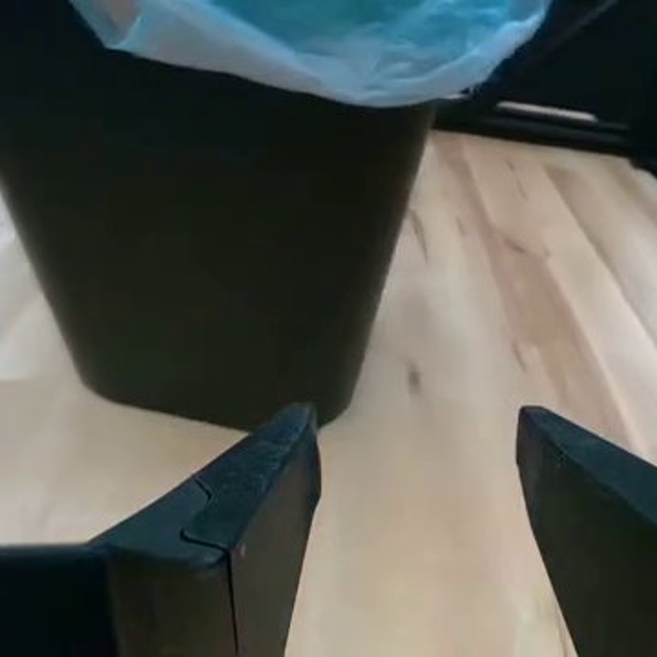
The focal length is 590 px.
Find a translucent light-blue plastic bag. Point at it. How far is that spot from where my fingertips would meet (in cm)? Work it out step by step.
Where the fingertips would meet: at (424, 438), depth ≈ 11.0 cm
Translucent light-blue plastic bag: at (384, 53), depth ≈ 16.3 cm
Forward = object depth − fingertip depth = 16.3 − 11.0 = 5.3 cm
Right of the fingertips ≈ -0.6 cm
Down from the fingertips ≈ -9.7 cm
Total distance = √(forward² + right² + down²) = √(5.3² + (-0.6)² + (-9.7)²) = 11.1 cm
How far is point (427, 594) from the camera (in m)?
0.227
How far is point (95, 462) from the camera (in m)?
0.252
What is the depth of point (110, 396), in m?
0.282
